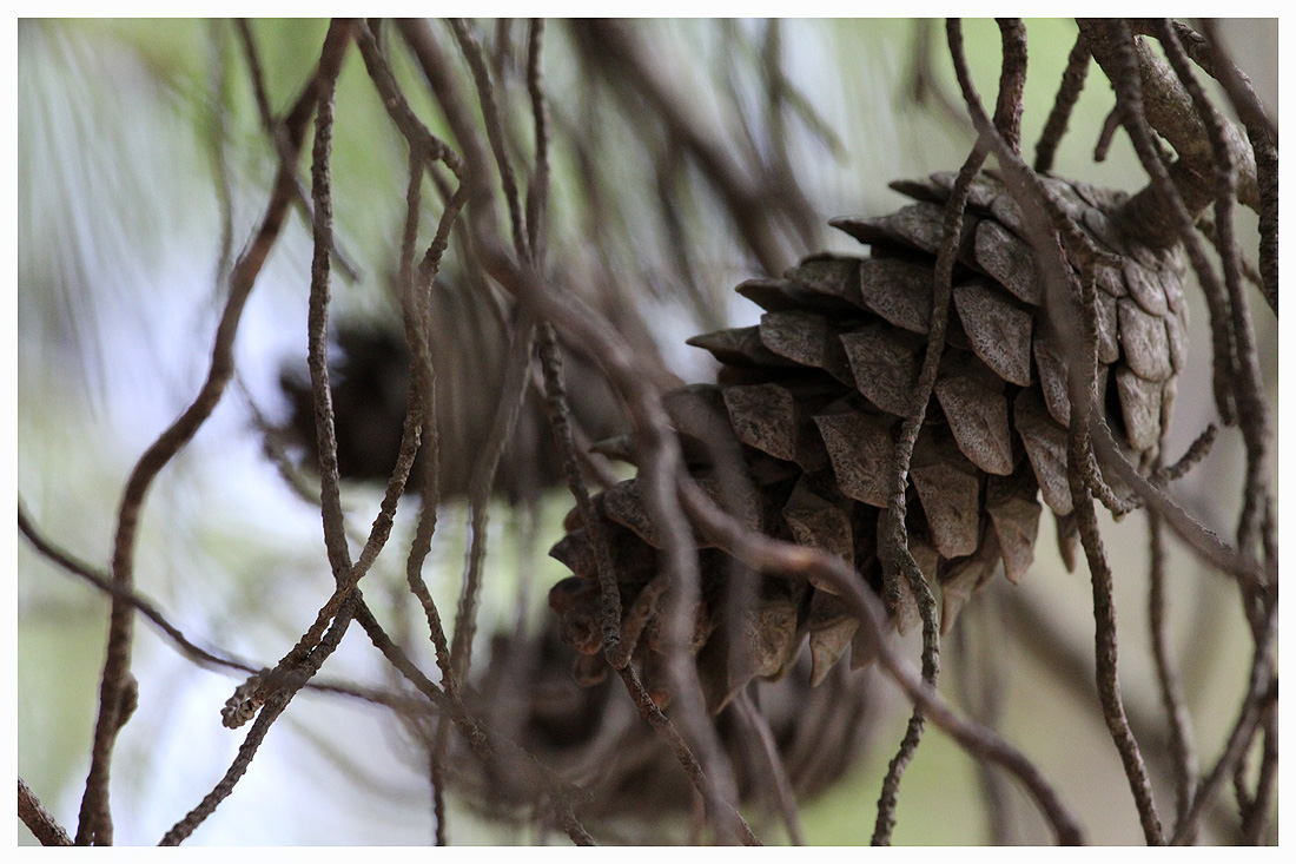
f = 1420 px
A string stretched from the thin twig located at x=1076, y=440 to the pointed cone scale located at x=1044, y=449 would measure 2.4 centimeters.
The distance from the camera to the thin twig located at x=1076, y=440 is 13.8 centimeters.
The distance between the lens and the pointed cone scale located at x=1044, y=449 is 16.2 centimeters.
